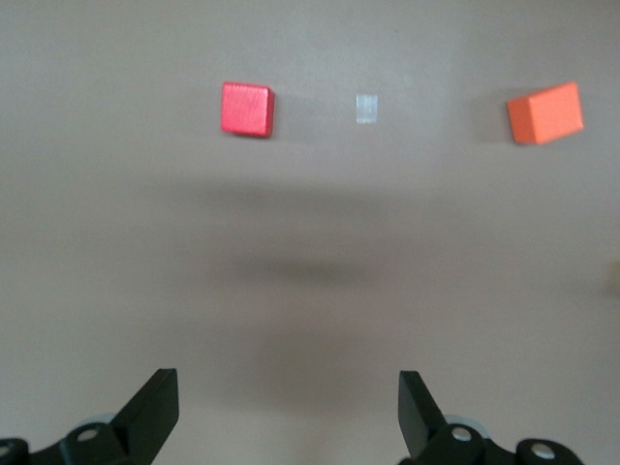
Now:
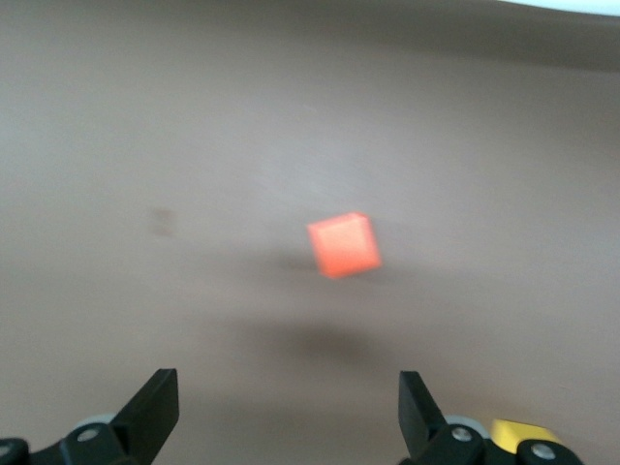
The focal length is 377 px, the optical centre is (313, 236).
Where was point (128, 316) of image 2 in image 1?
[341, 195]
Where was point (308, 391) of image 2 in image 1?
[497, 245]
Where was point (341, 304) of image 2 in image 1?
[531, 168]
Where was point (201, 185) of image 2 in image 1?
[410, 66]
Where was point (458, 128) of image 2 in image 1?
out of view
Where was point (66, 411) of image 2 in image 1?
[289, 281]
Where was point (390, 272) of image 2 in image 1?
[577, 135]
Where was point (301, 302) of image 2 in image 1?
[497, 169]
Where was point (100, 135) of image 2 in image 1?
[309, 21]
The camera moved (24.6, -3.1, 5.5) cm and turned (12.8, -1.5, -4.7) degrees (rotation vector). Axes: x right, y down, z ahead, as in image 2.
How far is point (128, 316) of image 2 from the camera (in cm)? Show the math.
Match in image 1: (341, 195)
Lens distortion: small
With the camera's turn undone = (341, 195) rotated by (-12.8, 1.5, 4.7) degrees = (351, 282)
Parallax in x = 351 − 128 = 223 px
Pixels from centre = 351 − 313 = 38 px
Depth = (focal length × move right − pixels from centre × move ahead) / parallax = (377 × 24.6 − 38 × 5.5) / 223 = (9274.2 − 209) / 223 = 9065.2 / 223 = 40.7 cm
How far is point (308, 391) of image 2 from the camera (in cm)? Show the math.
Match in image 1: (497, 245)
Lens distortion: small
With the camera's turn undone = (497, 245) rotated by (-12.8, 1.5, 4.7) degrees = (511, 348)
Parallax in x = 511 − 308 = 203 px
Pixels from centre = 511 − 313 = 198 px
Depth = (focal length × move right − pixels from centre × move ahead) / parallax = (377 × 24.6 − 198 × 5.5) / 203 = (9274.2 − 1089) / 203 = 8185.2 / 203 = 40.3 cm
